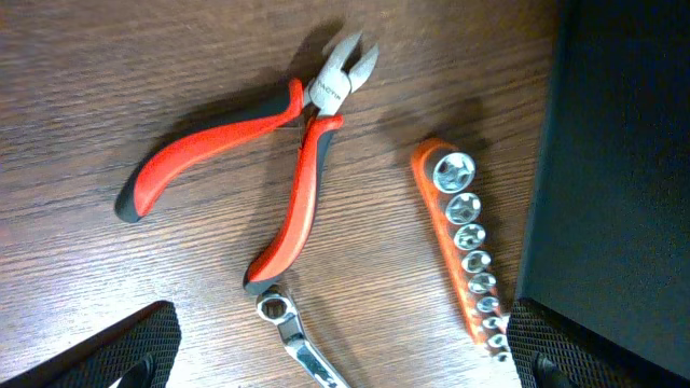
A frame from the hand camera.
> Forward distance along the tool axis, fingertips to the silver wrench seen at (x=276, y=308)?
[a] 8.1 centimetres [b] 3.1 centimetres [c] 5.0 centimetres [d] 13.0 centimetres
[c]
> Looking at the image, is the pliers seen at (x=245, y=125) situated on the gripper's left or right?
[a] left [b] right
[a]
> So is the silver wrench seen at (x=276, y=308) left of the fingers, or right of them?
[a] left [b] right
[a]
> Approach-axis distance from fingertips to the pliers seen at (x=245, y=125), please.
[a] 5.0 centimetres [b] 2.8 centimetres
[a]
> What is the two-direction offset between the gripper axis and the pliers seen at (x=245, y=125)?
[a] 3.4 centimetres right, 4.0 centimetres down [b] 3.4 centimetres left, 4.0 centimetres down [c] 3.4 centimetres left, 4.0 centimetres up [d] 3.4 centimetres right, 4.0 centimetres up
[c]
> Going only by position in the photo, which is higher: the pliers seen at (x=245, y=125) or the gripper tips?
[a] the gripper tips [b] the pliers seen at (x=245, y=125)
[b]
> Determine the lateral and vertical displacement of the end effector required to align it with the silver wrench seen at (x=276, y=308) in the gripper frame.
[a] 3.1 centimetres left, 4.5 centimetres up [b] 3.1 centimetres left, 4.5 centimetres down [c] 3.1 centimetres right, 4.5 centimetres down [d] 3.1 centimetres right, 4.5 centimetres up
[b]
